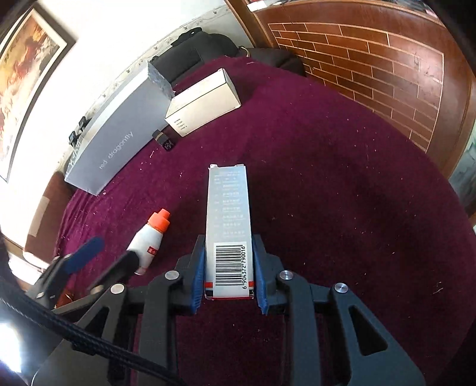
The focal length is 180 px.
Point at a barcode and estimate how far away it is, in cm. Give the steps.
Position in the image: (230, 255)
Edges: (215, 264), (246, 263)
Size in pixels = sqrt((246 - 215)^2 + (264 - 263)^2) = 31 px
Real size ≈ 1.7 cm
Distance = focal length * real size / size in pixels = 180 * 1.7 / 31 = 9.9 cm
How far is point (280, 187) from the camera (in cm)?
13.8
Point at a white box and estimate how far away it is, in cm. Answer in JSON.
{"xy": [210, 98], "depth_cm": 21.3}
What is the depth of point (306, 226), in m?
0.11
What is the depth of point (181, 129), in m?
0.25
